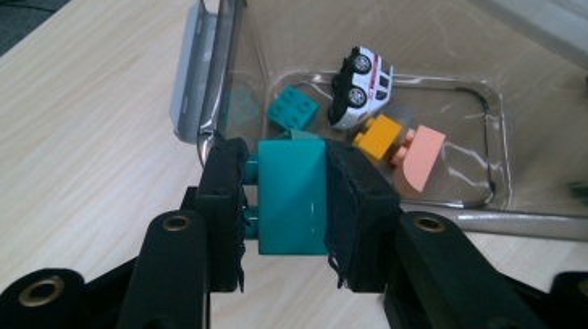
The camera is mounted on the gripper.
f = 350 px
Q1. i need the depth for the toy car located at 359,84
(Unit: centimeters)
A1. 26.3 cm

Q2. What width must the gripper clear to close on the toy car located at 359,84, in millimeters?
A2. 49 mm

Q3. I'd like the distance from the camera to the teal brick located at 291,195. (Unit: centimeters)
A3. 9.7 cm

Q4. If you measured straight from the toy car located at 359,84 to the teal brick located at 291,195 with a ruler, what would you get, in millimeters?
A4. 191 mm

